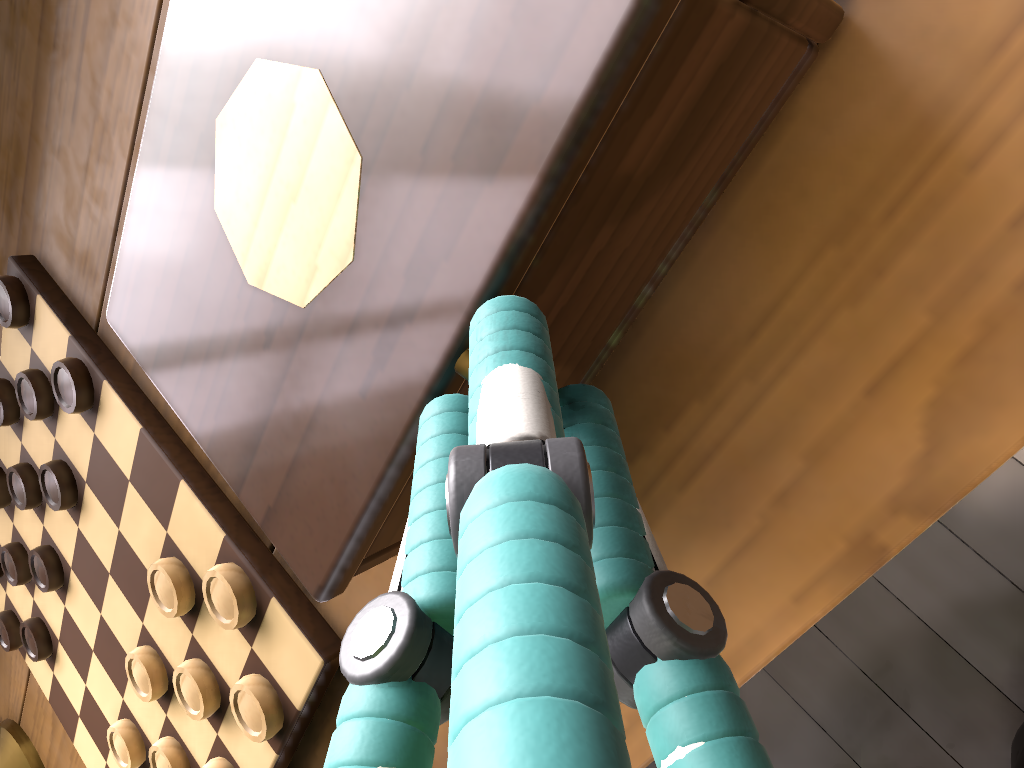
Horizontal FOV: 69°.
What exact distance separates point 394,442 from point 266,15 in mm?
90

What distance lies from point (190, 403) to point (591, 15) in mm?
145

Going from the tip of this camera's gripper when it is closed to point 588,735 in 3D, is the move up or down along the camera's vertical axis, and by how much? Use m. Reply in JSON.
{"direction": "down", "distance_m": 0.017}

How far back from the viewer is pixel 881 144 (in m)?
0.160

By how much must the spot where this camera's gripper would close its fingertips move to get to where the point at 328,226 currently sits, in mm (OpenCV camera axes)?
(-38, -39, 18)

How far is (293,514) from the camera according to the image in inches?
7.06

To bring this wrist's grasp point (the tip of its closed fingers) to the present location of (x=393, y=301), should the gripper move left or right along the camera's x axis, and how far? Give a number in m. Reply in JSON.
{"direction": "left", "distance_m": 0.024}

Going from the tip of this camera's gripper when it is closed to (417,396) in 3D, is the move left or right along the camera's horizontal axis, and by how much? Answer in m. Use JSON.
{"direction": "left", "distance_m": 0.019}

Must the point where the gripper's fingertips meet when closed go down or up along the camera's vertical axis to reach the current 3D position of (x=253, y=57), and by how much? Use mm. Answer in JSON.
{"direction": "up", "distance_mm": 75}

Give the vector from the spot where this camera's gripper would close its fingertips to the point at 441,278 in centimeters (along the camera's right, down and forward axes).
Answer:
(-1.4, -2.6, 0.3)

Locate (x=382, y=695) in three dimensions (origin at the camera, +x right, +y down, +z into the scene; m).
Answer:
(-0.017, 0.041, 0.098)

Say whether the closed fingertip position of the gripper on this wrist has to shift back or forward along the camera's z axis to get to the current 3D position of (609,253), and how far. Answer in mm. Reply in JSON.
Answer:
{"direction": "forward", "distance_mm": 26}

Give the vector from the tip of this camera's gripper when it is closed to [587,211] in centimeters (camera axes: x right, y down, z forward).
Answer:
(1.3, -3.9, 0.5)

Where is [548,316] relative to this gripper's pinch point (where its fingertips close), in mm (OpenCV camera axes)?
(7, -21, 27)

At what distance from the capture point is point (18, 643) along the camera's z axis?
531 millimetres

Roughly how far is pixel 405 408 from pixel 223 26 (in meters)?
0.091

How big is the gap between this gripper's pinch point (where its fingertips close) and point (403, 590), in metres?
0.037

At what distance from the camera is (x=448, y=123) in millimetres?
128

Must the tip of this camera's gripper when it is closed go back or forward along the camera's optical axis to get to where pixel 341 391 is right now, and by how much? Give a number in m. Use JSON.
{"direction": "forward", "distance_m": 0.027}

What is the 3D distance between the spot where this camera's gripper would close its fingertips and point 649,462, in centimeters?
8.7
